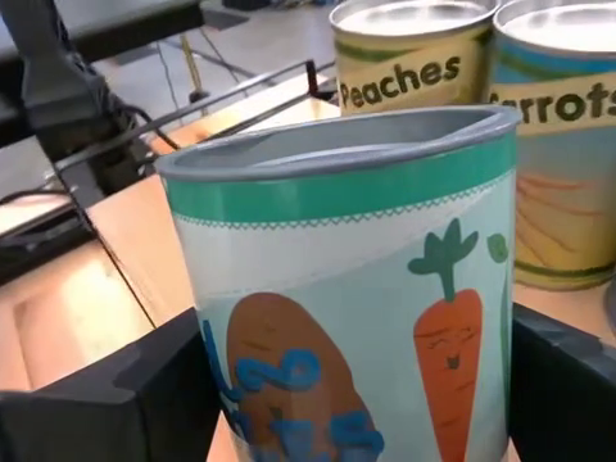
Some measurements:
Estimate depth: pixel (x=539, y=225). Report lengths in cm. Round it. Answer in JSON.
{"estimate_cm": 16}

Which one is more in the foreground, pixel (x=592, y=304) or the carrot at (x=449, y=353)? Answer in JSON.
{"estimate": "carrot at (x=449, y=353)"}

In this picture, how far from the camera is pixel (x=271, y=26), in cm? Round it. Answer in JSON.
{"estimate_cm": 388}

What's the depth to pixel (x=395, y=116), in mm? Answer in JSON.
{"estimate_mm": 98}

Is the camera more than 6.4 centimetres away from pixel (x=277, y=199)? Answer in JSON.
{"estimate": false}

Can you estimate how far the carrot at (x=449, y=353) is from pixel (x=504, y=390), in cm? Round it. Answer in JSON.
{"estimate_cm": 2}

